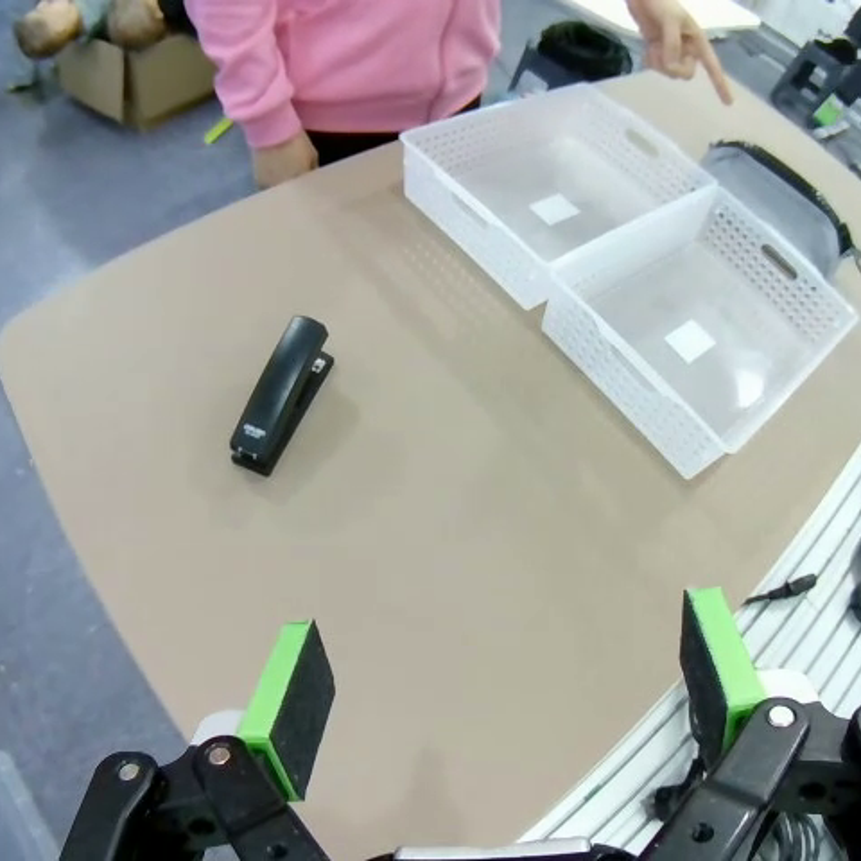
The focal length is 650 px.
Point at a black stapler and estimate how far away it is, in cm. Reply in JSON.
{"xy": [296, 368], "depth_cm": 46.9}
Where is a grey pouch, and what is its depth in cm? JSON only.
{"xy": [779, 196], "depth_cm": 67.2}
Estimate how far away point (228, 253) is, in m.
0.582
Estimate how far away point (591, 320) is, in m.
0.516
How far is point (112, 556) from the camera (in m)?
0.430
